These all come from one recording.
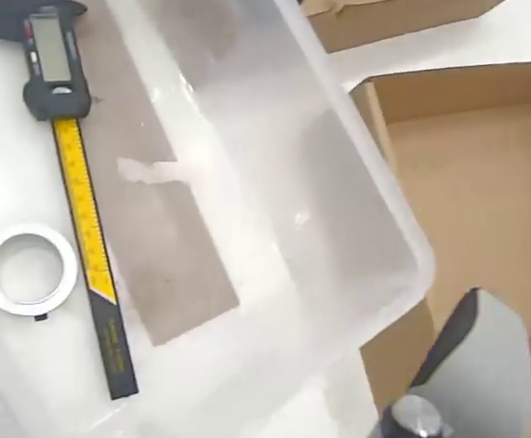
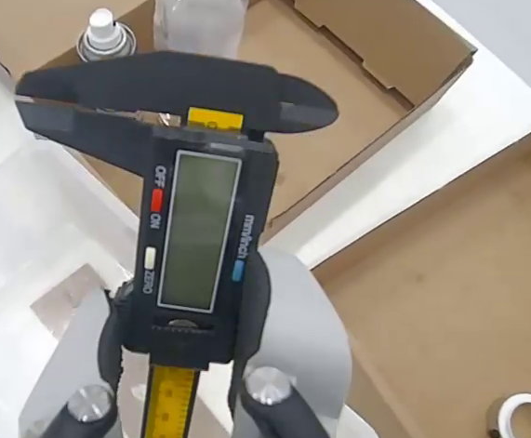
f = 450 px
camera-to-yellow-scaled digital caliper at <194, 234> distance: 11.2 centimeters.
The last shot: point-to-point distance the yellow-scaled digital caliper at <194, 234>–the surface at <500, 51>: 198.6 centimeters.
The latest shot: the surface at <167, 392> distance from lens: 12.3 centimeters.
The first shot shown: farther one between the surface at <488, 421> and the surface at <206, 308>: The surface at <206, 308>.
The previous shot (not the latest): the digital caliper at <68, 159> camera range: 24.1 centimeters.
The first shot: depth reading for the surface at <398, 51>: 40.9 centimeters.
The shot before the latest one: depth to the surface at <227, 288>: 27.7 centimeters.
